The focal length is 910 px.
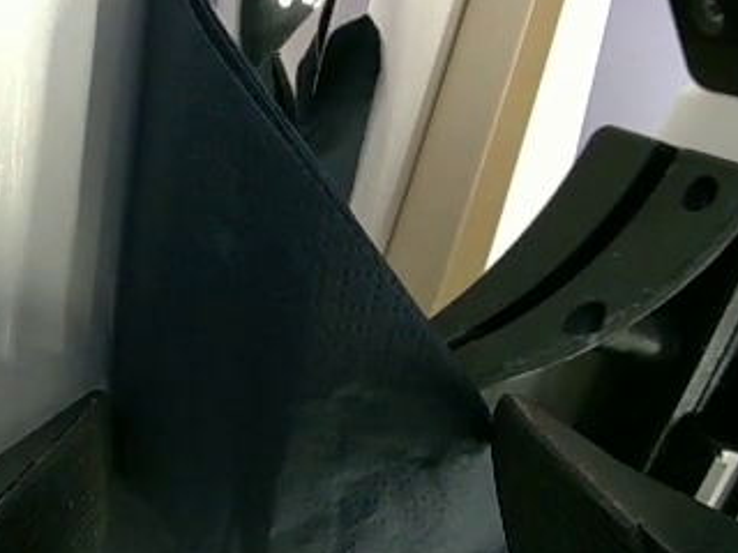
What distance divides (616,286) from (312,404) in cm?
7.3

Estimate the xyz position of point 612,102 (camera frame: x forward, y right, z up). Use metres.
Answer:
(0.648, 0.170, 0.122)

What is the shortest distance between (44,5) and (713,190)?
0.132 meters

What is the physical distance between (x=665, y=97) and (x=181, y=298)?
56.1 centimetres

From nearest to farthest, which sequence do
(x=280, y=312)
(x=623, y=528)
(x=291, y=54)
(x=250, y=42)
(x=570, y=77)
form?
1. (x=623, y=528)
2. (x=280, y=312)
3. (x=250, y=42)
4. (x=291, y=54)
5. (x=570, y=77)

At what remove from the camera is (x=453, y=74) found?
0.282 meters

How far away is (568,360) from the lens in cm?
18.3

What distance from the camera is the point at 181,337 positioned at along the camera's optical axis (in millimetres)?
143

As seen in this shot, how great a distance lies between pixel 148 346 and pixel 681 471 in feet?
0.359

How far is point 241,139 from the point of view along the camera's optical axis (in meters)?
0.132

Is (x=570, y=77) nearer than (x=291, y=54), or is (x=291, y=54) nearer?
(x=291, y=54)

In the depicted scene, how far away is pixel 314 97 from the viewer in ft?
0.671

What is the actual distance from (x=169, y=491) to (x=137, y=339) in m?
0.026

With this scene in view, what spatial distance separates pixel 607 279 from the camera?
185 millimetres

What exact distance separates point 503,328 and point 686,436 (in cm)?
4.2

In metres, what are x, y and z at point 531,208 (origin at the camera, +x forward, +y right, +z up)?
(0.466, 0.082, 0.034)

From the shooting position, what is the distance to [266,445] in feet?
0.469

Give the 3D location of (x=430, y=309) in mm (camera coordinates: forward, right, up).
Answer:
(270, 18, -10)

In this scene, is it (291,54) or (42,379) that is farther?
(291,54)

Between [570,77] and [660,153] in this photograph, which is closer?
[660,153]

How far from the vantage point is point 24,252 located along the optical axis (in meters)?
0.130

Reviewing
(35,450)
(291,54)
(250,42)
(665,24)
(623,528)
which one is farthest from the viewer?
(665,24)

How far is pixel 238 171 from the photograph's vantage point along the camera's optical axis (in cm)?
13.3
